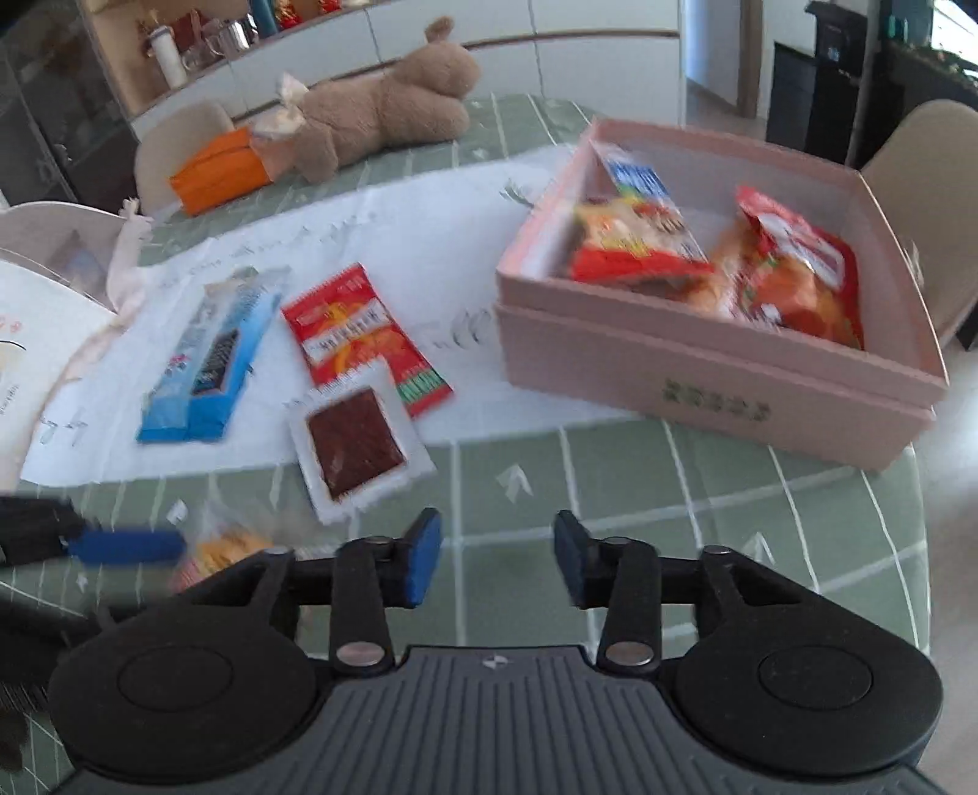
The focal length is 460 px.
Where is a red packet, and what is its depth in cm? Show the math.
Position in the image: (361, 336)
Endpoints: (322, 386), (401, 327)
Span in the image = sqrt((401 - 322)^2 + (386 - 327)^2) = 99 px
Actual span: about 5.4 cm
Distance = focal length * actual span / span in the image = 460 * 5.4 / 99 = 25.1 cm
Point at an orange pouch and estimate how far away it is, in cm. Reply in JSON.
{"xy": [220, 167], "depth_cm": 41.9}
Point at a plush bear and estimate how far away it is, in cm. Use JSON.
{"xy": [379, 109], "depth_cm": 38.4}
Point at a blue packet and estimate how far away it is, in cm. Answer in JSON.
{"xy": [211, 354], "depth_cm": 25.8}
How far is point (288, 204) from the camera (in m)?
0.406
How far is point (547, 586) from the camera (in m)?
0.165
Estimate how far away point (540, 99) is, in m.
0.482
